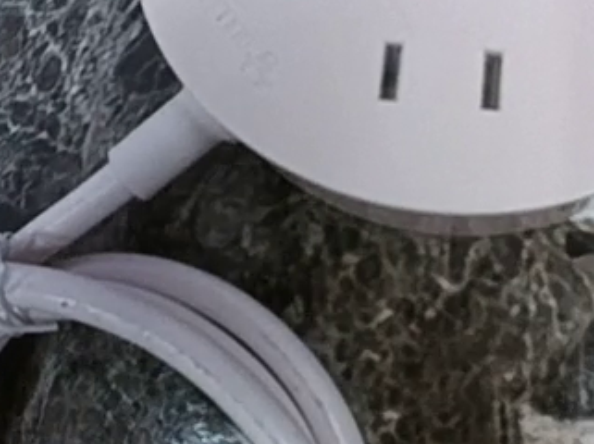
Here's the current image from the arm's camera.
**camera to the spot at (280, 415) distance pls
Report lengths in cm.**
9.2 centimeters.

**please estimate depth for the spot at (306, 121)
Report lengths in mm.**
78 millimeters.

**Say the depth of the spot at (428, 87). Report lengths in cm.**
7.5 centimeters.

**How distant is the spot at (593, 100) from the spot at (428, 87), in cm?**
2.0 centimeters.

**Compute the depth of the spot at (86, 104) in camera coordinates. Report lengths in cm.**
12.0 centimeters.

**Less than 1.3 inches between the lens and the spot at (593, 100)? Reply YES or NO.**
NO.

